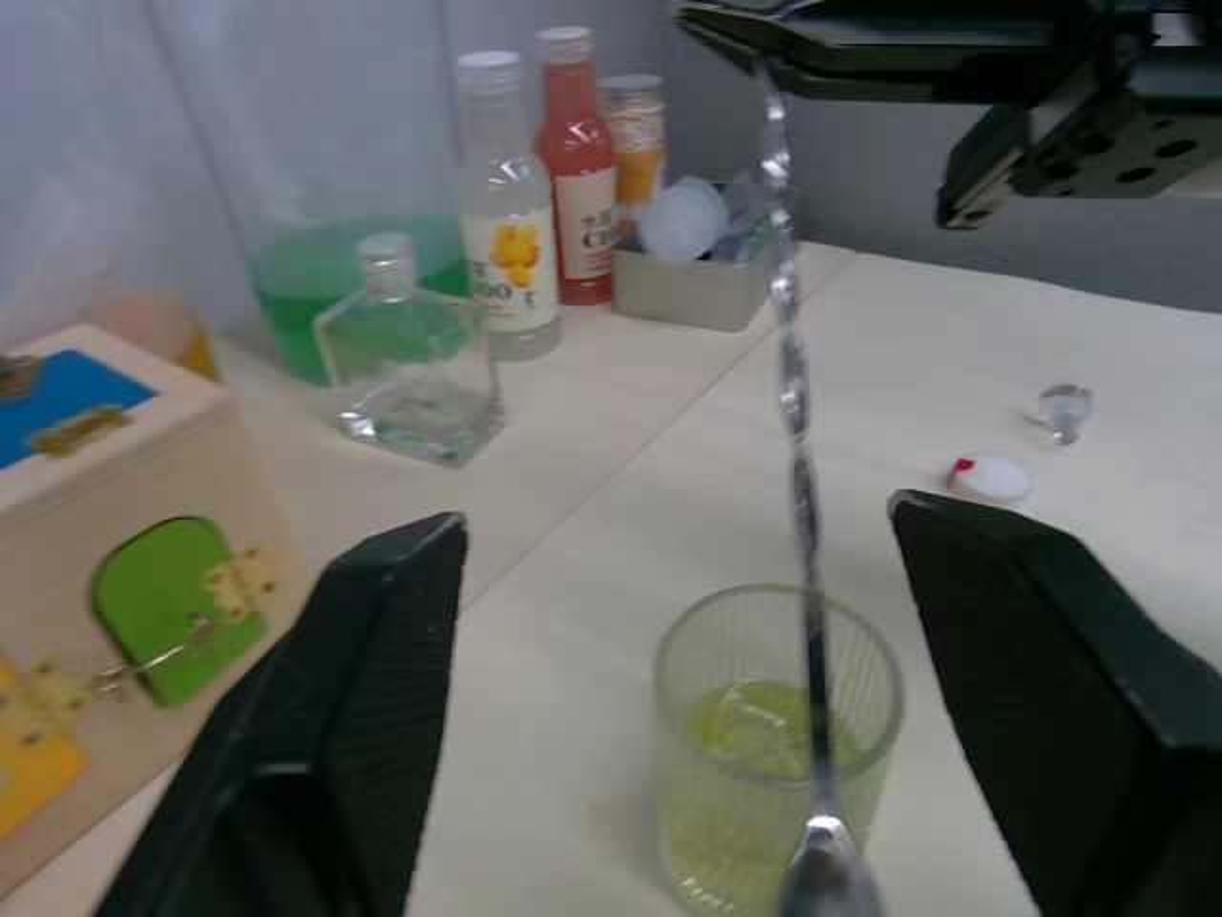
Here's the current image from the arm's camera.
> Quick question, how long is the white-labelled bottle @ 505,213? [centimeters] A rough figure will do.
Looks like 20cm.
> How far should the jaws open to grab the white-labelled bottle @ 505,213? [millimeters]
I'd estimate 59mm.
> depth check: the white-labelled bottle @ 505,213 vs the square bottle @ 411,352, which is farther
My answer is the white-labelled bottle.
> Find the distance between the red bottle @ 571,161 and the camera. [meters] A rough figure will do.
Roughly 0.55m from the viewpoint.
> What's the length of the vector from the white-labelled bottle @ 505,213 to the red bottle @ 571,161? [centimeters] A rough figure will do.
Roughly 9cm.
